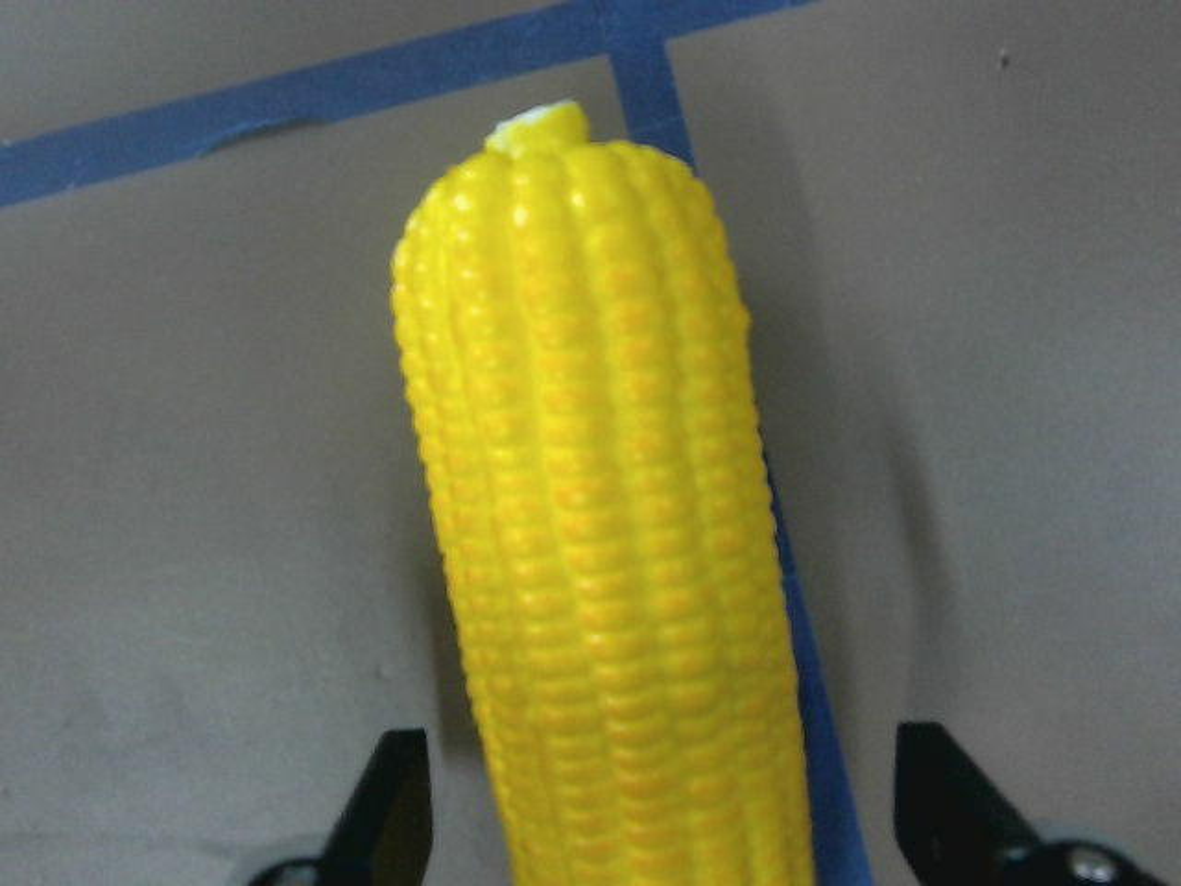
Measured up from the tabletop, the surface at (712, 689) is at 4.5 cm.
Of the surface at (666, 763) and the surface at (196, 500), the surface at (196, 500) is lower.
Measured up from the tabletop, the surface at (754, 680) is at 4.2 cm.
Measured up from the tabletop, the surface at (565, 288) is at 4.7 cm.
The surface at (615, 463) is 4.7 cm above the tabletop.
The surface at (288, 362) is 0.0 cm above the tabletop.
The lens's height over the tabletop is 15.1 cm.
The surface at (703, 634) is 4.6 cm above the tabletop.
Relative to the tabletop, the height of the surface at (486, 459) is 4.4 cm.
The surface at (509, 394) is 4.6 cm above the tabletop.
